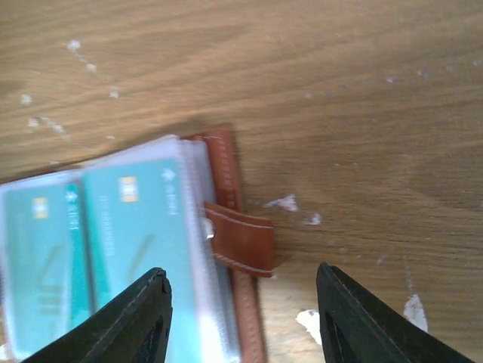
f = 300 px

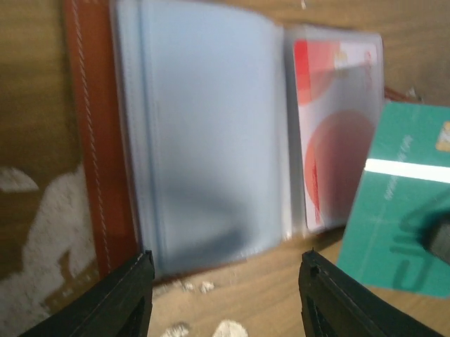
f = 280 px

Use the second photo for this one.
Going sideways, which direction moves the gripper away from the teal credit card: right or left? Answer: left
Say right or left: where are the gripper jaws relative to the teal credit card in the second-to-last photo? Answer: right
